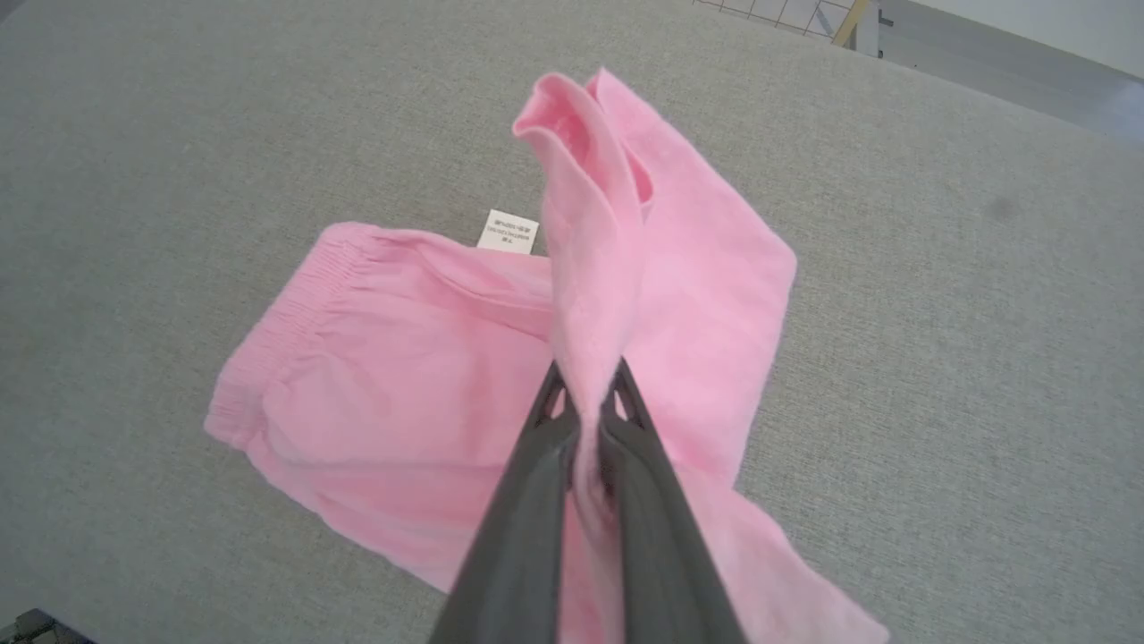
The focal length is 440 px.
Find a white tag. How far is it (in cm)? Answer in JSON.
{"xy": [508, 232], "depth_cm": 22.8}
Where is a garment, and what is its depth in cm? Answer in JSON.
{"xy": [402, 376], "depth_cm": 18.0}
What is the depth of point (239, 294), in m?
0.218
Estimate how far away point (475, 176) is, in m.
0.243
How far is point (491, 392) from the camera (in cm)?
18.2
